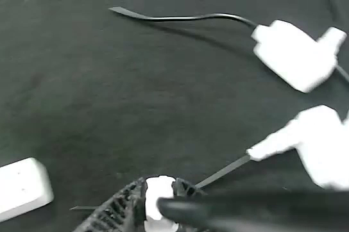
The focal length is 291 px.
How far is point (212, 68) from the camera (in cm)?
23.9
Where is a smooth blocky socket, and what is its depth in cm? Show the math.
Position in the image: (12, 192)
Endpoints: (1, 166), (18, 215)
Size in the image = √((18 - 1)² + (215 - 166)²) = 52 px
Physical size ≈ 3.3 cm
Depth = focal length × physical size / size in the image = 291 × 3.3 / 52 = 18.5 cm
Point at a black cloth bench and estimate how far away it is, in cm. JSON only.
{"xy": [75, 96], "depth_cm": 23.0}
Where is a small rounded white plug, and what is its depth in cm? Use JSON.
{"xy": [152, 196], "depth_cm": 12.1}
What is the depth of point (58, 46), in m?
0.247
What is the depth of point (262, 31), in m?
0.223
